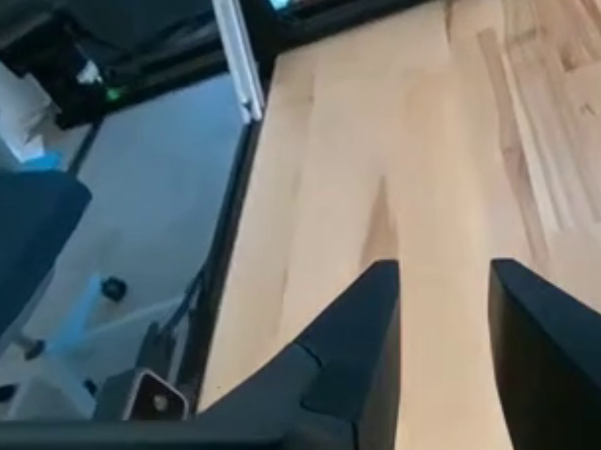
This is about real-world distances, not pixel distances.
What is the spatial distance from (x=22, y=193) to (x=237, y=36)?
1059 millimetres

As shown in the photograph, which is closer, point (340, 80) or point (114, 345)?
point (340, 80)

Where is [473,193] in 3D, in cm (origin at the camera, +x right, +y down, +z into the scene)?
(11.9, -2.2, 43.2)

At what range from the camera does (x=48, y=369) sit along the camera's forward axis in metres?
1.70

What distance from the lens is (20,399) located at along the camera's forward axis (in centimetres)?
190.4

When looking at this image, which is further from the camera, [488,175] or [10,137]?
[10,137]

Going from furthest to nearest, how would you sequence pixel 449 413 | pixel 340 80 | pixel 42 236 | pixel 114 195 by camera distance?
1. pixel 114 195
2. pixel 42 236
3. pixel 340 80
4. pixel 449 413

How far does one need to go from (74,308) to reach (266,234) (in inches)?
64.90

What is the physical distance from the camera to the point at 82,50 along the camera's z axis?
2.574 ft

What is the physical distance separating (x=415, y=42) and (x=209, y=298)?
0.30 m

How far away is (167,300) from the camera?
1.97 metres

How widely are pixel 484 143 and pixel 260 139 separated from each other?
0.738 ft

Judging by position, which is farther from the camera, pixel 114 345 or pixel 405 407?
pixel 114 345

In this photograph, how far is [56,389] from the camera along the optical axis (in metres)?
1.70

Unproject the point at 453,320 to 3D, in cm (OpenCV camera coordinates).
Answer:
(9.0, 5.5, 37.2)

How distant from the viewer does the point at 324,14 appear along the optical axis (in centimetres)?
69.3

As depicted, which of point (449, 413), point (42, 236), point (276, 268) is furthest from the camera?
point (42, 236)

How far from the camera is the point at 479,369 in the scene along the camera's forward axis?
1.131ft

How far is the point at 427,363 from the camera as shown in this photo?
362 millimetres

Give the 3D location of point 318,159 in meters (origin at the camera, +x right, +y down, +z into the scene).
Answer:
(0.017, -0.055, 0.540)

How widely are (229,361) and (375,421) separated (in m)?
0.38

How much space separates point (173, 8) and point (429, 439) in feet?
10.76

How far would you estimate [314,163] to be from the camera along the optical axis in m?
0.54
